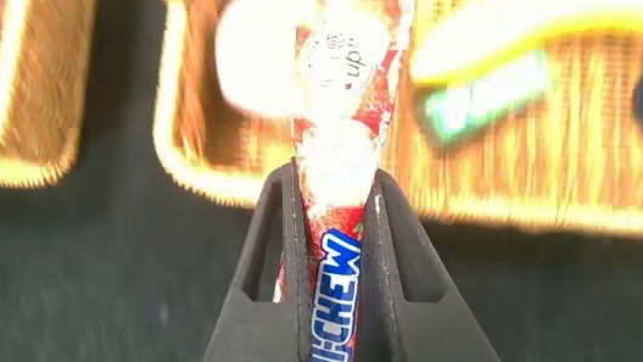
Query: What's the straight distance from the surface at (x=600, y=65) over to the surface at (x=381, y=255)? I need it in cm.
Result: about 26.2 centimetres
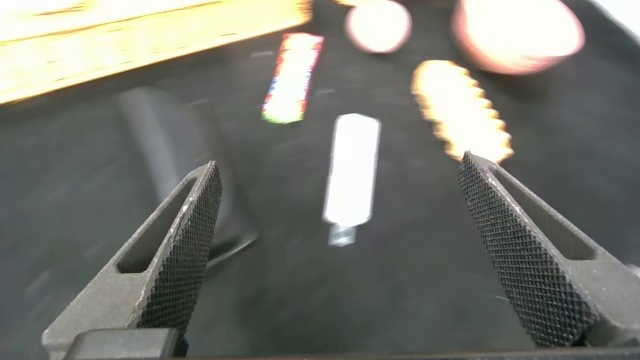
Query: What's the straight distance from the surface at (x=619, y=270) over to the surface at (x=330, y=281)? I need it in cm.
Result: about 14.4 centimetres
